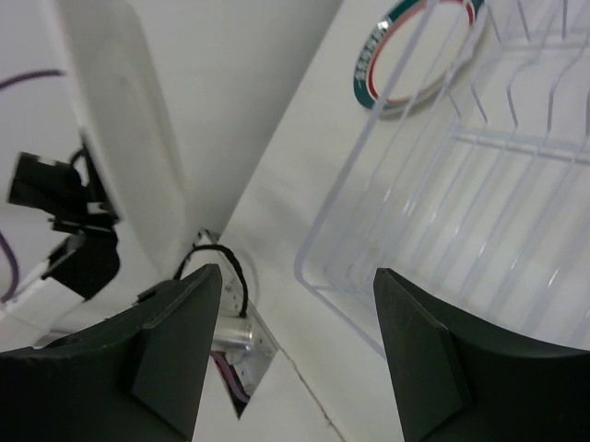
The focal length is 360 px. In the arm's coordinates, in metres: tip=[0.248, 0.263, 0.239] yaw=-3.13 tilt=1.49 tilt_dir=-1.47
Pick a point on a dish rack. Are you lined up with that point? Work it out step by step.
Dish rack: at (442, 203)
Going straight down, the gripper lands at: (527, 365)
Error right in the picture ≈ -0.026 m
Error up in the picture ≈ 0.172 m
Picture right, in the arm's axes = (cos(yaw), sin(yaw)) = (cos(-3.13), sin(-3.13)) = (-1.000, -0.012)
Picture up, in the arm's axes = (-sin(yaw), cos(yaw)) = (0.012, -1.000)
Move = error right · picture right + error up · picture up = -0.026 · (-1.000, -0.012) + 0.172 · (0.012, -1.000) = (0.028, -0.172) m
Target = tip + move = (0.248, 0.263) + (0.028, -0.172) = (0.276, 0.091) m
Distance to move = √(0.028² + (-0.172)²) = 0.174 m
Lined up (within 0.02 m)? 0.174 ≥ 0.02, so no
